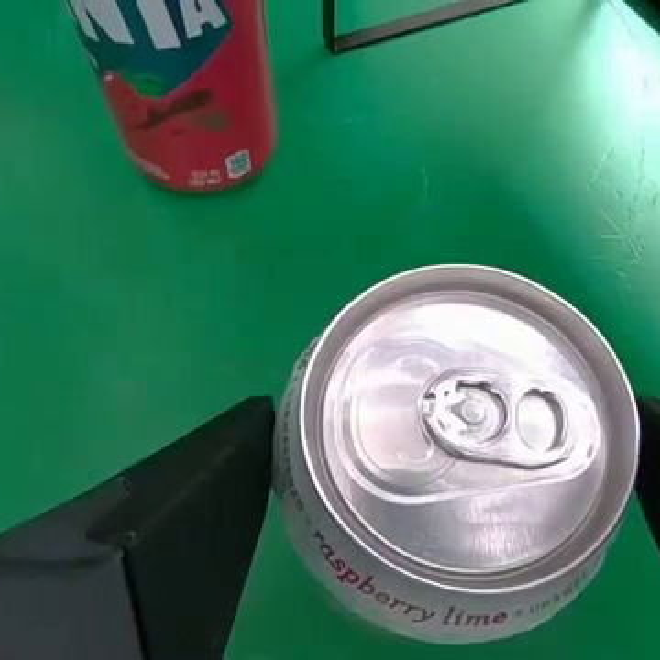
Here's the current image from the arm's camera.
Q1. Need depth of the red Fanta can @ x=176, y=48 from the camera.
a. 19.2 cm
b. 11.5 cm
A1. a. 19.2 cm

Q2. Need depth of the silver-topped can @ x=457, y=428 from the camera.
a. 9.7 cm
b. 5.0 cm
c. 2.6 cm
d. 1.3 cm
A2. a. 9.7 cm

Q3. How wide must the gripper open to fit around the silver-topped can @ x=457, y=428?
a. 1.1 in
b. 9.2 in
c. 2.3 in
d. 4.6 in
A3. c. 2.3 in

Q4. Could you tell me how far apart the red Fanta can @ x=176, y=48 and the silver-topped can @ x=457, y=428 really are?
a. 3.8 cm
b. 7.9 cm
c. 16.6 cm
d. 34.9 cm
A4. c. 16.6 cm

